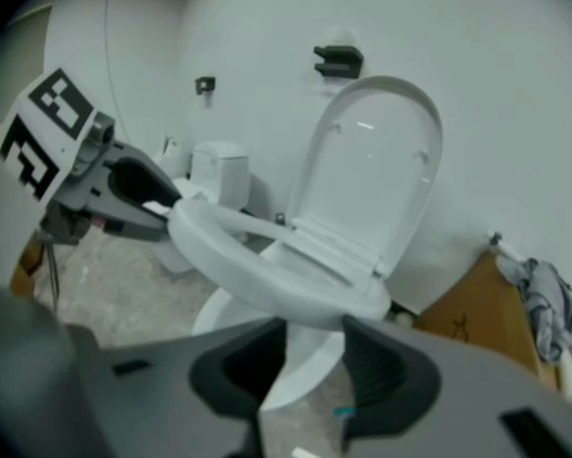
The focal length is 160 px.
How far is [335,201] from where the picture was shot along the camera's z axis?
1.648 feet

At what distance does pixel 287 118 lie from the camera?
75.5 centimetres

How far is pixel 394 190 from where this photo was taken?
0.378m

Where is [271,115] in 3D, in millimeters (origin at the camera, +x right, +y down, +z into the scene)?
(-95, -623, 811)

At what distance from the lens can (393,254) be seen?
0.394 m

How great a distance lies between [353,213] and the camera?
47.4 cm

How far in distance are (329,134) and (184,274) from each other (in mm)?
1089

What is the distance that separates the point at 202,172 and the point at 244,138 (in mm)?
361

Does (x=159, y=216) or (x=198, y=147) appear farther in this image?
(x=198, y=147)

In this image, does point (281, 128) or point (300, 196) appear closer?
point (300, 196)

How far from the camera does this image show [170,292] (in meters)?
0.856

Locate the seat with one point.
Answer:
(263, 270)

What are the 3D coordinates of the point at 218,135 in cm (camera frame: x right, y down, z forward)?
(-57.4, -77.2, 123.6)

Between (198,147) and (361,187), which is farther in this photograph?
(198,147)

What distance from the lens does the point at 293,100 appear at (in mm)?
689

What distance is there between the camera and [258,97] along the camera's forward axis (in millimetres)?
816

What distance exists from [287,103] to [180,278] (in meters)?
1.160

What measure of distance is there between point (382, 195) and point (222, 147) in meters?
0.800
